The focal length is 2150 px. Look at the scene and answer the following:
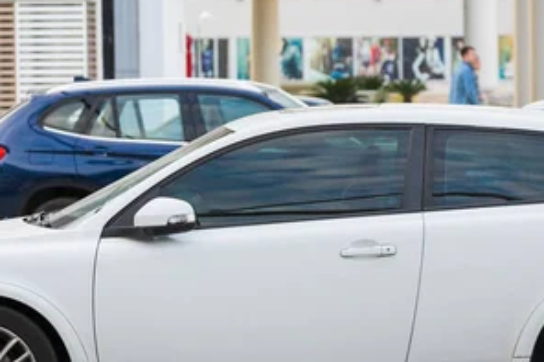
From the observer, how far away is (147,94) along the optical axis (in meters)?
16.3

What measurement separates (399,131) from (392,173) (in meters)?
0.22

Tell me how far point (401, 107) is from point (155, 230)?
129 cm

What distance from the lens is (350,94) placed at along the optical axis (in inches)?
1800

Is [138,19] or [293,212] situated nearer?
[293,212]

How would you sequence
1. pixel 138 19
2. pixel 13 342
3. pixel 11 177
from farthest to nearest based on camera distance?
1. pixel 138 19
2. pixel 11 177
3. pixel 13 342

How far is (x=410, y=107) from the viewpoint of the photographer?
30.5 feet

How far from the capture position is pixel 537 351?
8.83 m

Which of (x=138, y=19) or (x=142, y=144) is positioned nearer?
(x=142, y=144)

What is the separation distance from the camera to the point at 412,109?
30.2 feet

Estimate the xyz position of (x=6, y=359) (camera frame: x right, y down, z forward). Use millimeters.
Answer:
(-1076, 722, 8722)

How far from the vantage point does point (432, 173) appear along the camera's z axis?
892cm

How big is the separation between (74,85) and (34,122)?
1.67ft

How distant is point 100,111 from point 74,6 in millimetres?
19800

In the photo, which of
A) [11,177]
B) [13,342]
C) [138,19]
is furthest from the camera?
[138,19]

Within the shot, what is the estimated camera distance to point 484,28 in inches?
2347

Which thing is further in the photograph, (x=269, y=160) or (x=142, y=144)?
(x=142, y=144)

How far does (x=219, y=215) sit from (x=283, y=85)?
48292 mm

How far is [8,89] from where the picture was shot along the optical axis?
36.0 m

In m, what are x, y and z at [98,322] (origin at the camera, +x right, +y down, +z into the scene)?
(-0.70, 0.57, 8.72)

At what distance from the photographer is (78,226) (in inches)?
350

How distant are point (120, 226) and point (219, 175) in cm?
47

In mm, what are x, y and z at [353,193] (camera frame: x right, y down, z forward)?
(337, 53, 8895)
